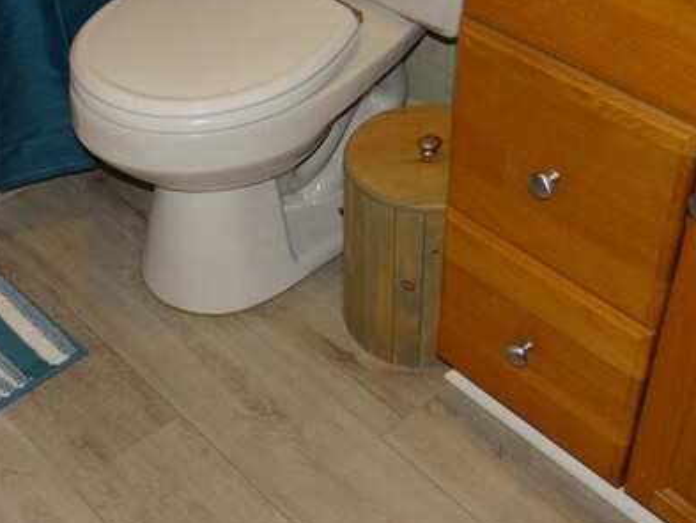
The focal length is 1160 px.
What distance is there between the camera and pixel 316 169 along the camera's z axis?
191cm

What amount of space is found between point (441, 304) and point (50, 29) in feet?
2.52

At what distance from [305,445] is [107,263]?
516mm

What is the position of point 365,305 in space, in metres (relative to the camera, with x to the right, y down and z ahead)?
(0.03, 0.06, 1.69)

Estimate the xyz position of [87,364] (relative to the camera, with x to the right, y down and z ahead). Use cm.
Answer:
(-39, 15, 173)

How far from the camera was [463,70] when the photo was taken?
131 cm

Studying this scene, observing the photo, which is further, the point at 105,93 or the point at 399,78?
the point at 399,78

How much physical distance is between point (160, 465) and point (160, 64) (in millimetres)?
543

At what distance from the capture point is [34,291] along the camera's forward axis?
6.08 ft

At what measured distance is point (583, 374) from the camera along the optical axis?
1.39 metres

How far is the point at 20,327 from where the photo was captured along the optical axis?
1.78 meters

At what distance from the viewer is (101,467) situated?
158cm

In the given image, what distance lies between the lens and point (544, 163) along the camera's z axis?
1.27 metres

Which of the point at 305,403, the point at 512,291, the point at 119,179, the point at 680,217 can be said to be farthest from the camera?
the point at 119,179

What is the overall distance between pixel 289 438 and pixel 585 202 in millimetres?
587

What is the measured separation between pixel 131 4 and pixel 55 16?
0.20 m

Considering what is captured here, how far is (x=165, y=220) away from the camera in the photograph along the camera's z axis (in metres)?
1.75

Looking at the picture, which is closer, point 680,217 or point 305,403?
point 680,217

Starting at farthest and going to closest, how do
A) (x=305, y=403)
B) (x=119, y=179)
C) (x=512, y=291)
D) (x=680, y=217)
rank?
(x=119, y=179)
(x=305, y=403)
(x=512, y=291)
(x=680, y=217)

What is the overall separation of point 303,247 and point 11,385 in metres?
0.51

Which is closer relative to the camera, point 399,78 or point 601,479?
point 601,479

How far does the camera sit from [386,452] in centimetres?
160

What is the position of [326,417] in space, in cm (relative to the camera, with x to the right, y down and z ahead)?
(-3, 22, 165)
